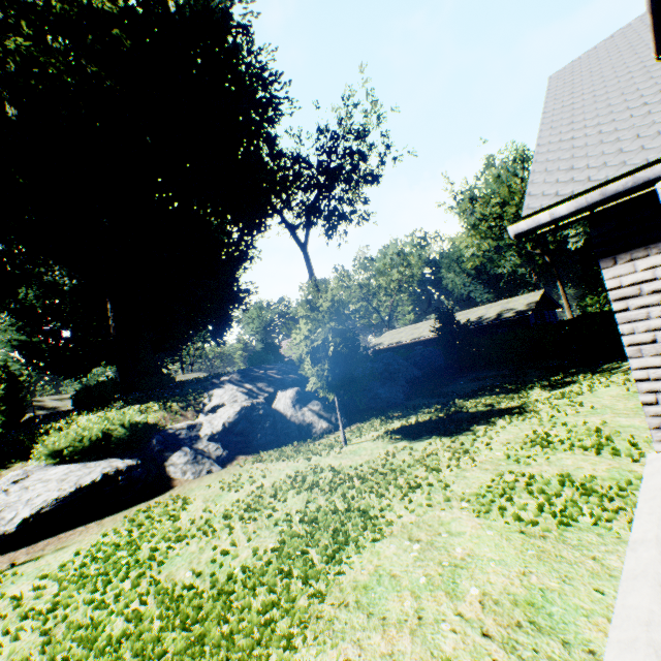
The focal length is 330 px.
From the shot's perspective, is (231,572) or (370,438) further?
(370,438)

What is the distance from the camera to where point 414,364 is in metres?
23.4

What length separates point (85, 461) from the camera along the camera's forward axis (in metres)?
9.38

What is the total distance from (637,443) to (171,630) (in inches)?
282

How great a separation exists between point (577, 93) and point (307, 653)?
8.54m

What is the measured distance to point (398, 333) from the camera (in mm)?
46406

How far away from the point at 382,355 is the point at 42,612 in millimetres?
19752

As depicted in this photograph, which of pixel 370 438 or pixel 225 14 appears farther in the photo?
pixel 225 14

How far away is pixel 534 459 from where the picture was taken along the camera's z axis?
5742 millimetres

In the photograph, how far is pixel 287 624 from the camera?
3.19 metres

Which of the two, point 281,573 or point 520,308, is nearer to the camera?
point 281,573

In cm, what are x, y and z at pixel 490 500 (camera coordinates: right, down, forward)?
(229, 244, 474)

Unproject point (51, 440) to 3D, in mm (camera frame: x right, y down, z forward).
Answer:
(-8070, 3177, 9547)

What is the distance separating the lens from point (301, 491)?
6699mm

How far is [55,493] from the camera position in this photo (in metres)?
7.66

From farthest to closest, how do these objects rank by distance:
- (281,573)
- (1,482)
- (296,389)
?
(296,389) → (1,482) → (281,573)

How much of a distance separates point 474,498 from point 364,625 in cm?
278

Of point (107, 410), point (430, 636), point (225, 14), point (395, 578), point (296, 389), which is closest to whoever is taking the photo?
point (430, 636)

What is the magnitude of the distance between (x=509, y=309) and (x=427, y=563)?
116ft

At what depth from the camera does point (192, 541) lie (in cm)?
547

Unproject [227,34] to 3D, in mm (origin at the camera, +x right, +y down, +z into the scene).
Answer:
(-5932, -17081, 19078)

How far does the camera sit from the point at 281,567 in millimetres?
4090

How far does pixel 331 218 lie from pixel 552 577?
22.1m
